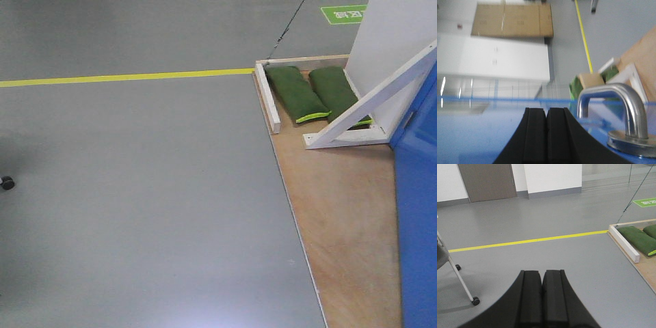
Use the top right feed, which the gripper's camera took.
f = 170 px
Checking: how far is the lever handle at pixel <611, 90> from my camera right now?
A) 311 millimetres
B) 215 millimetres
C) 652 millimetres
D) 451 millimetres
B)
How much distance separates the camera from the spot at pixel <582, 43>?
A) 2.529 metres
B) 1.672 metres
A)
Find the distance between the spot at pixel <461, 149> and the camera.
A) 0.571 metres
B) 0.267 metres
B)
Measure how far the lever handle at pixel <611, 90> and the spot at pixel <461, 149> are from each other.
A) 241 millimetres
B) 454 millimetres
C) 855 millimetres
A)
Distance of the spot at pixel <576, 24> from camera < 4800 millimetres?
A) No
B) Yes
B)
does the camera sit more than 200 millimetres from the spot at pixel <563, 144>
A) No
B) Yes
A)
